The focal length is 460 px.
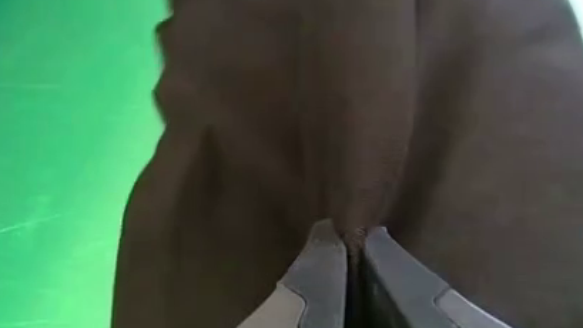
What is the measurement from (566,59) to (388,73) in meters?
0.087

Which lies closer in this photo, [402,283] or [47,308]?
[402,283]

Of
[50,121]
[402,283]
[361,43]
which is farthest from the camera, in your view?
[50,121]

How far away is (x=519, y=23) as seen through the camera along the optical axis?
18.6cm

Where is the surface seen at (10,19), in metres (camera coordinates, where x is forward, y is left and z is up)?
(0.249, 0.152, 0.078)

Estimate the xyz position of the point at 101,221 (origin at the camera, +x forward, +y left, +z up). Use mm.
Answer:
(195, 80, -24)

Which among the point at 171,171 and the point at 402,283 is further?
the point at 171,171

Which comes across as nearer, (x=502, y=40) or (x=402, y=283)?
(x=402, y=283)

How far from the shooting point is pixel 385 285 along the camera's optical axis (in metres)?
0.073

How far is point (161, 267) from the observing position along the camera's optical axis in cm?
15.0

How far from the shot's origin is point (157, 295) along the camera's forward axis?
0.481ft

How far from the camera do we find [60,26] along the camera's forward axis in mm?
247

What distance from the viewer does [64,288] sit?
0.181 meters

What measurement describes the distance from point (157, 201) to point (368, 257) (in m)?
0.095

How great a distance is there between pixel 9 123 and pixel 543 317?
9.18 inches

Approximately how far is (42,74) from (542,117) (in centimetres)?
22.8

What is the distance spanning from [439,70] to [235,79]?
0.076 meters

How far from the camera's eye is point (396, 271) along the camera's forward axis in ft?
0.256

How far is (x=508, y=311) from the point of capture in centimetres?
13.6

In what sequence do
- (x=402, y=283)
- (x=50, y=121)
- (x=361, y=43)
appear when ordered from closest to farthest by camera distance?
(x=402, y=283)
(x=361, y=43)
(x=50, y=121)

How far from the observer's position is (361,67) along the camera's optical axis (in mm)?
144

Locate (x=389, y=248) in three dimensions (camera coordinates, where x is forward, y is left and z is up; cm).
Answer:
(8.9, -1.9, -1.6)

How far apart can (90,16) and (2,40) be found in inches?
1.83
